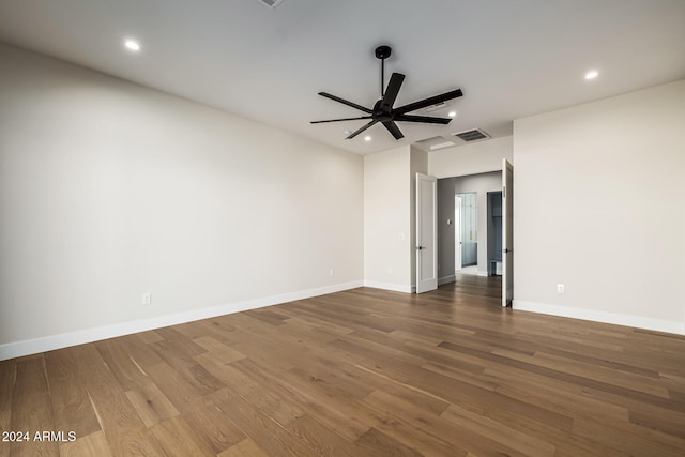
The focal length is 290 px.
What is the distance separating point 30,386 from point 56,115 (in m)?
2.63

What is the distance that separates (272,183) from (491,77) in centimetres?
350

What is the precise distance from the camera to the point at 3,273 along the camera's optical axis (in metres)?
2.75

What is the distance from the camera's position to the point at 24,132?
2869 millimetres

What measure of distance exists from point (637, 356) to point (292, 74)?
15.2ft

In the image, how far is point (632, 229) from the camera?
3738 mm

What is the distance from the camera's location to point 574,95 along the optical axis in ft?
12.4

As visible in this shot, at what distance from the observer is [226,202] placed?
4.35 metres

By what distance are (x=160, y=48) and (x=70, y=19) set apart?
66 cm

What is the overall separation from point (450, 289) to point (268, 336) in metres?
4.32

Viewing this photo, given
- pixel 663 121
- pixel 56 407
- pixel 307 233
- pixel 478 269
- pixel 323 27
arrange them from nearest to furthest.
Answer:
pixel 56 407, pixel 323 27, pixel 663 121, pixel 307 233, pixel 478 269

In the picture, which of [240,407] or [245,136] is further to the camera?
[245,136]

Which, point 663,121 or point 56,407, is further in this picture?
point 663,121

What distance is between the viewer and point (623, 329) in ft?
11.8

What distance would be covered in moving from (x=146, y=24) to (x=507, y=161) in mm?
5226

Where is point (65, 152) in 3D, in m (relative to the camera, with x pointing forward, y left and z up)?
(3.08, 2.98, 0.82)

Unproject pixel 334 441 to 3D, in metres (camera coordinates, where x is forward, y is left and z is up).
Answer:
(1.66, 0.05, -1.23)

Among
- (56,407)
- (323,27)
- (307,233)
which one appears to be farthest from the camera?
(307,233)

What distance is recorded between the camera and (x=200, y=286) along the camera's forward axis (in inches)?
160

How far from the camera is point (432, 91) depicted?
12.0 ft

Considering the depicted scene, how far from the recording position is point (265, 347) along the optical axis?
120 inches

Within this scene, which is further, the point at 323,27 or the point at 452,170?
the point at 452,170

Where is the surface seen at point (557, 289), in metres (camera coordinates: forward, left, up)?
(4.25, -3.19, -0.91)
